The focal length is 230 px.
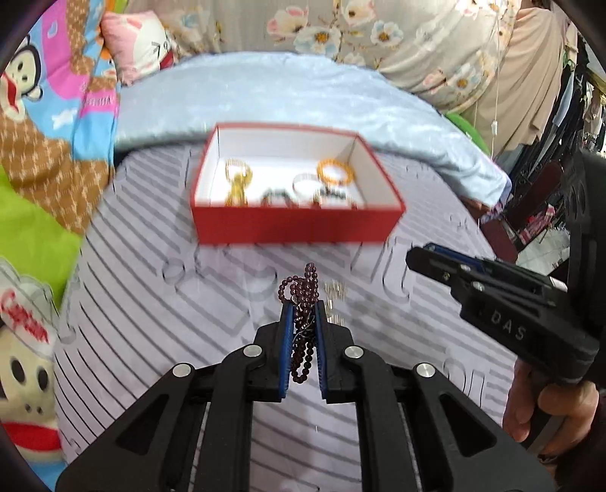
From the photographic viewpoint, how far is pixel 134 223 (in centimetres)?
23.7

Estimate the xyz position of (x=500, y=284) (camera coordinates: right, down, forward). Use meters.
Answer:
(0.105, 0.021, 0.089)

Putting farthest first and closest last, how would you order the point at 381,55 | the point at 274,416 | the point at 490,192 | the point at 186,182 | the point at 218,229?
the point at 381,55 → the point at 490,192 → the point at 186,182 → the point at 218,229 → the point at 274,416

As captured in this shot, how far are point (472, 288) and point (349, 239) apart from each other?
7.32 inches

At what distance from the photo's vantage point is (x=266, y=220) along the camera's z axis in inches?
8.76

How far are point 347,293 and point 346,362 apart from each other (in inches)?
6.72

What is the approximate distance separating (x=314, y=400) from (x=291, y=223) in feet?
0.555

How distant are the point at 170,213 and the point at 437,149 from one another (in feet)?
1.970

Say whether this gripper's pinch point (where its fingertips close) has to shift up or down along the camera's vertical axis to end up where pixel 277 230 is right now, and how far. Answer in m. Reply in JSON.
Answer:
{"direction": "up", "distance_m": 0.051}

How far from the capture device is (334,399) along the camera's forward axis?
2.54 inches

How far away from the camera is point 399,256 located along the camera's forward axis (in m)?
0.284

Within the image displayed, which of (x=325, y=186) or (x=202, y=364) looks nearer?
(x=202, y=364)

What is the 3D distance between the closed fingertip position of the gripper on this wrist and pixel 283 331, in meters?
0.041

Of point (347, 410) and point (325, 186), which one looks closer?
point (347, 410)

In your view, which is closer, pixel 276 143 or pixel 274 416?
pixel 274 416

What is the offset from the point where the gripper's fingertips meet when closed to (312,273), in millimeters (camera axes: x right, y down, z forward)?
(6, -19, 3)

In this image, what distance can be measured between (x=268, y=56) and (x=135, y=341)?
111.5 centimetres

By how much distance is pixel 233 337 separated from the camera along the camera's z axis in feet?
0.626

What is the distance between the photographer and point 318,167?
362mm

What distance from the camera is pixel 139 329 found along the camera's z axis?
0.170 metres

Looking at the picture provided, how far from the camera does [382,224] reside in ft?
0.836

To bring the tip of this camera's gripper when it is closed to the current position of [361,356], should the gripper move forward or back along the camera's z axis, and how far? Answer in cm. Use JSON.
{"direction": "back", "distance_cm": 5.7}

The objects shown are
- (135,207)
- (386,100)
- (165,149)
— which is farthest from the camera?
(386,100)

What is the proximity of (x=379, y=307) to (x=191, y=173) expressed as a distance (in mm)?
314

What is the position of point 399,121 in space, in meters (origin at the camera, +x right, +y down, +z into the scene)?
(0.272, -0.353, 0.551)

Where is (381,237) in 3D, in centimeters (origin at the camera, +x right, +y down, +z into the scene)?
(9.7, -1.0, 27.7)

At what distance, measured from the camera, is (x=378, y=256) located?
0.907ft
